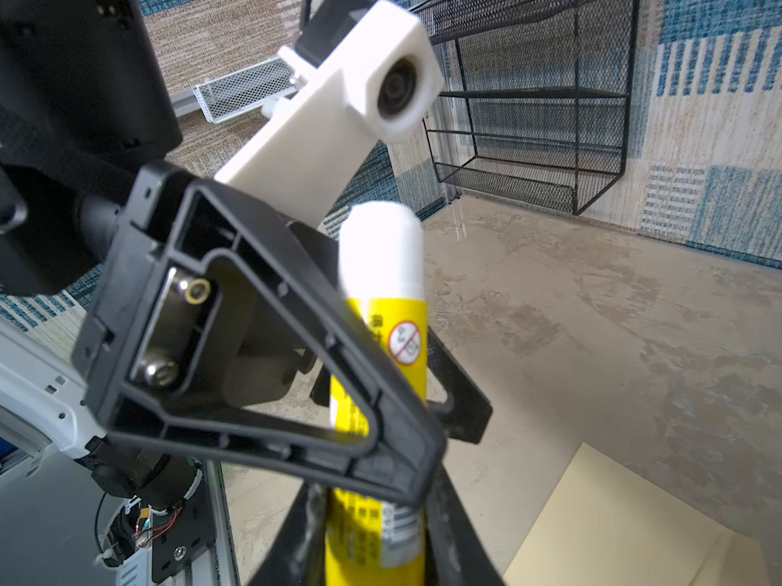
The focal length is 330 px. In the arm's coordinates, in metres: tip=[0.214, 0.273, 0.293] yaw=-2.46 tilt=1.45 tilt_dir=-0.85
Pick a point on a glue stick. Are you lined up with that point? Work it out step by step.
Glue stick: pixel (378, 304)
Going straight down, the gripper lands at: (371, 477)
Gap right in the image ≈ 0.016 m
Gap up in the image ≈ 0.014 m
Image right, in the arm's axes = (cos(yaw), sin(yaw)) = (cos(-2.46), sin(-2.46)) = (-0.777, -0.630)
Image up, in the arm's axes = (-sin(yaw), cos(yaw)) = (0.630, -0.777)
Move = gap right × image right + gap up × image up = 0.016 × (-0.777, -0.630) + 0.014 × (0.630, -0.777) = (-0.004, -0.021) m
New position = tip + move = (0.214, 0.273) + (-0.004, -0.021) = (0.210, 0.252) m
Distance to move = √((-0.004)² + (-0.021)²) = 0.021 m
Lined up (within 0.02 m)? 0.021 ≥ 0.02, so no
